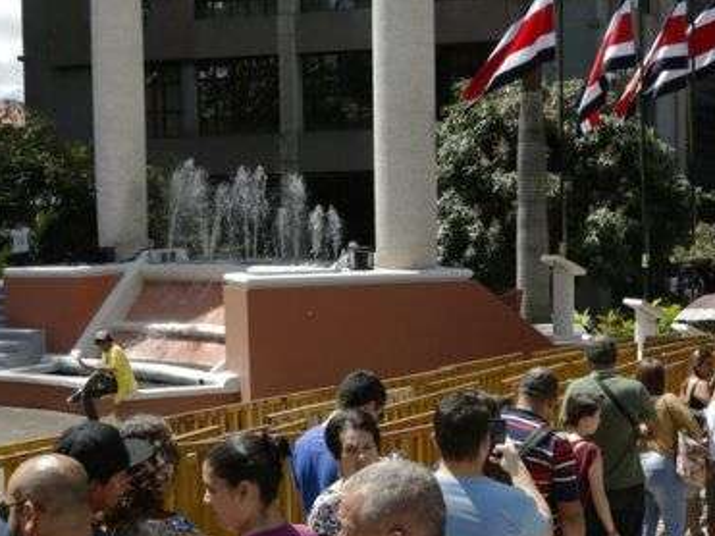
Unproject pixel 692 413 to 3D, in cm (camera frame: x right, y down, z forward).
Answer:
(241, 104, 1005)

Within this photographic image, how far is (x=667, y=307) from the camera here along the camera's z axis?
24.1 metres

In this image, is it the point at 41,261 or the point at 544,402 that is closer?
the point at 544,402

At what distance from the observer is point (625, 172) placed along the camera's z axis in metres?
27.9

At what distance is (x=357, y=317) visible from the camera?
1688cm

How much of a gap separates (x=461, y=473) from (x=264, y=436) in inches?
36.0

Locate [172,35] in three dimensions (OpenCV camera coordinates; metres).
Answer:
(-5.30, -6.66, 40.19)

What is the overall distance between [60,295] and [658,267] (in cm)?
1413

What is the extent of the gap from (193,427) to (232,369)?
8.13m

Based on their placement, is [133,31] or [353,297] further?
[133,31]

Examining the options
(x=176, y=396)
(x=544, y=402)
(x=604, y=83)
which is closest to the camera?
(x=544, y=402)

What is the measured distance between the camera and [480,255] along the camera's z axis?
28.5 meters

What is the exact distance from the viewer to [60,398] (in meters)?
17.4

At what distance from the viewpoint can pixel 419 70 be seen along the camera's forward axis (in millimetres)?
17725

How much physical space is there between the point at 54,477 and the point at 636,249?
25.5 meters

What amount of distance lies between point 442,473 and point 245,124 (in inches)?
1411

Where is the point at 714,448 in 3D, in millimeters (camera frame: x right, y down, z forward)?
(2504, 1266, 9839)

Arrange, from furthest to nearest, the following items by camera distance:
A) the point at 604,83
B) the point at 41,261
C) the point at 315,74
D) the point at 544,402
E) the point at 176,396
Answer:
the point at 315,74 → the point at 41,261 → the point at 604,83 → the point at 176,396 → the point at 544,402

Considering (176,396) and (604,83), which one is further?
(604,83)

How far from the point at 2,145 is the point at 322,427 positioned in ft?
82.7

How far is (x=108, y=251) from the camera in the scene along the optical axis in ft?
71.8

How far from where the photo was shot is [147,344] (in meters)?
18.6

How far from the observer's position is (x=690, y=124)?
1651 inches
